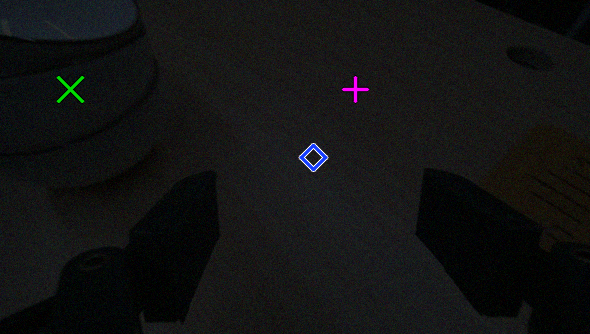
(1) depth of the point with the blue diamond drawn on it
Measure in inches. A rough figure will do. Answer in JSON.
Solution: {"answer_in": 9}
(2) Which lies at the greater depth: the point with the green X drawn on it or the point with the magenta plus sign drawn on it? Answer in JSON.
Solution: {"answer": "point with the magenta plus sign drawn on it"}
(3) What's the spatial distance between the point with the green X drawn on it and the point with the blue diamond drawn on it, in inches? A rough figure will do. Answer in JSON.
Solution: {"answer_in": 6}
